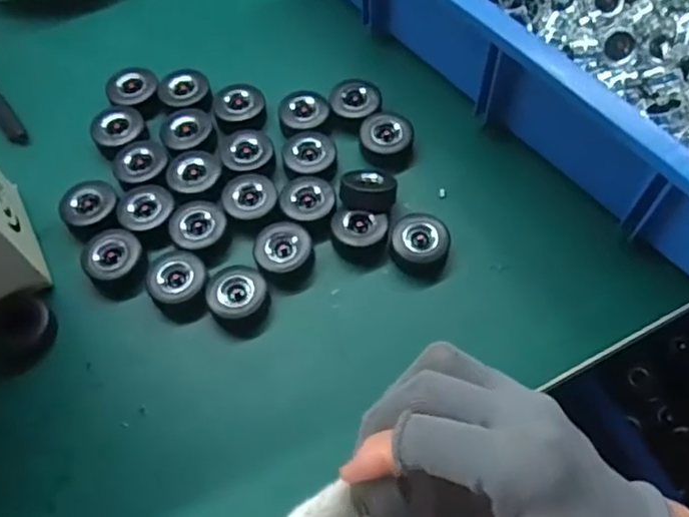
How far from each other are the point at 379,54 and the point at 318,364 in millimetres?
270

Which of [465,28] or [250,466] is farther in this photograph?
[465,28]

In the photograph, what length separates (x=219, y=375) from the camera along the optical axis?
37.9 cm

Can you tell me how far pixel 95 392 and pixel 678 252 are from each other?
0.360 metres

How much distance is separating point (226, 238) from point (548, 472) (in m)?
0.255

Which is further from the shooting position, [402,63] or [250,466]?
[402,63]

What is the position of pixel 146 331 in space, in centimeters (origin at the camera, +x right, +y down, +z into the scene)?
(-12.3, 4.5, 39.0)

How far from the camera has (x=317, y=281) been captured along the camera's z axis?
1.314 ft

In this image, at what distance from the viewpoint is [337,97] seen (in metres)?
0.448

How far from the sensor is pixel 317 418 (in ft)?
1.175

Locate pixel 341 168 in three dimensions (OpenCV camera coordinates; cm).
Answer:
(-0.2, -6.4, 44.4)

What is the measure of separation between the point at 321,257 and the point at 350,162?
0.080m

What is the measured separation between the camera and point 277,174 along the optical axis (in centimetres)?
44.0

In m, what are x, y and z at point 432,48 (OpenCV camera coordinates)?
(0.064, -0.152, 0.453)

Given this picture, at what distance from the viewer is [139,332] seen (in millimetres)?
390

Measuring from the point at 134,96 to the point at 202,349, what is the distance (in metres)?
0.198

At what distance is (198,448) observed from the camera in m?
0.360

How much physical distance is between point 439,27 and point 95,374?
0.314 meters

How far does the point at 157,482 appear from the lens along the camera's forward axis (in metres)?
0.350

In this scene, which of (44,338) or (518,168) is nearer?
(44,338)

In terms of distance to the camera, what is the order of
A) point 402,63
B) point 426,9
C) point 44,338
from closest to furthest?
point 44,338
point 426,9
point 402,63

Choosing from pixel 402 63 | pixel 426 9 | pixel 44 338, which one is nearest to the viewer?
pixel 44 338

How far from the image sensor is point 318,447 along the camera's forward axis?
35.3 cm
